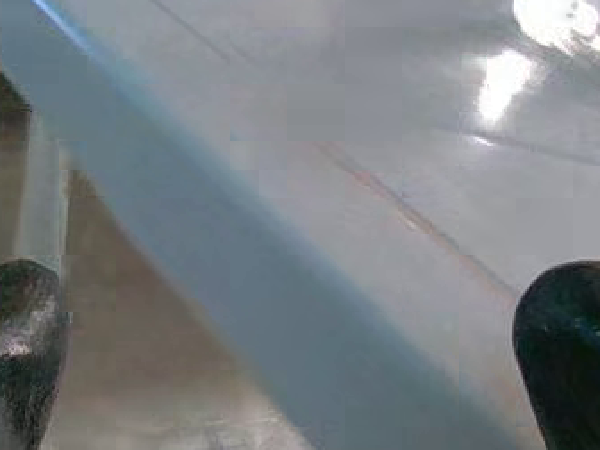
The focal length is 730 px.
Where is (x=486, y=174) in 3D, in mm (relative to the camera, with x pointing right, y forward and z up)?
(49, 200, 13)

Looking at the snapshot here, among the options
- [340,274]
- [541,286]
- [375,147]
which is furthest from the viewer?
[375,147]

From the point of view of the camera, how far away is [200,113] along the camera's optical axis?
0.609 feet

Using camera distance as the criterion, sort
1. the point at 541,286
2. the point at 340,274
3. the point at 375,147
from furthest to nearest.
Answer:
the point at 375,147, the point at 340,274, the point at 541,286

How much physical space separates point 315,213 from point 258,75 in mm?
72

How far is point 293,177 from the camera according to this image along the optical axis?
0.560ft

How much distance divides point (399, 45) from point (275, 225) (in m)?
0.14

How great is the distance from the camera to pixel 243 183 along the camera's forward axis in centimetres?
16.3

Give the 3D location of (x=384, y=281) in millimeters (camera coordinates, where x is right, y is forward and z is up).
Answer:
(16, 144, -11)

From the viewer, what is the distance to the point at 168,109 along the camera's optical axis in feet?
0.60

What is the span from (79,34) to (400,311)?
0.13 meters

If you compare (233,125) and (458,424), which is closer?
(458,424)

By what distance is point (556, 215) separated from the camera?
0.19m

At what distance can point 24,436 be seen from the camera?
8.1 cm

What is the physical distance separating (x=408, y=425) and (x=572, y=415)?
44mm

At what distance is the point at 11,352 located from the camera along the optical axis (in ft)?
0.25

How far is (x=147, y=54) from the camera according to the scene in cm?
20.8

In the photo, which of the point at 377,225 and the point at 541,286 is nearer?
the point at 541,286

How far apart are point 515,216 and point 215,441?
89.2cm

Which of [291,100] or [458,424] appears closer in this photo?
[458,424]

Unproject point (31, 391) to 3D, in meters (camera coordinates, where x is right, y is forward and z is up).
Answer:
(-0.032, 0.082, -0.020)

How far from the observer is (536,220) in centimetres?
18.4

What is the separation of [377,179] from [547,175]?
0.185 feet
